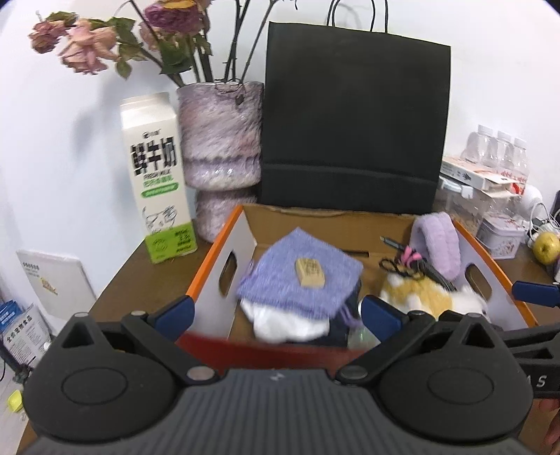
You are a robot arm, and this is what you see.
> depth of the milk carton
Roughly is fine. Answer in a sentence.
From the viewpoint of this photo, the milk carton is 280mm away.
> Can you see whether the black paper bag or the small tan block is farther from the camera? Answer in a sentence.
Of the black paper bag and the small tan block, the more distant from the viewpoint is the black paper bag.
> How wide is the small tan block, so I know how far to open the claw? Roughly is fine. Answer in a sentence.
The real width of the small tan block is roughly 24mm.
> Compute the norm of the vector from the black paper bag at (354, 108) to the lilac towel at (273, 283). Roughly is fine. Answer in a sentence.
As the crow flies, the black paper bag at (354, 108) to the lilac towel at (273, 283) is 237mm.
